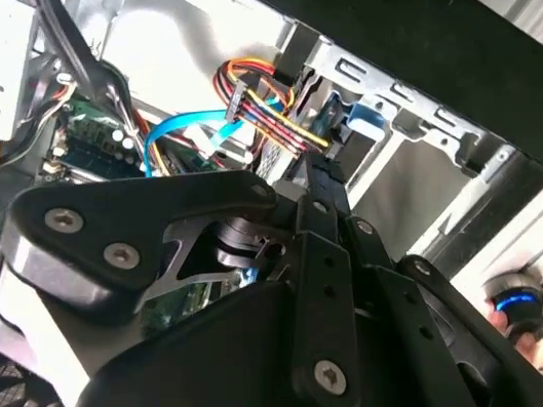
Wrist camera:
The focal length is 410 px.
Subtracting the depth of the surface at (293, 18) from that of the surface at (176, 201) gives -5.0 cm.
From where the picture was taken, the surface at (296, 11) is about 13.8 cm away.
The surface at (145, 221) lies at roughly 8.3 cm from the camera.
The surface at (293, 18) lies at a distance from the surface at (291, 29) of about 0.5 cm.
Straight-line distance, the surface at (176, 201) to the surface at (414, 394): 6.2 cm.
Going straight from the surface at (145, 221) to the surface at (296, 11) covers 9.5 cm.
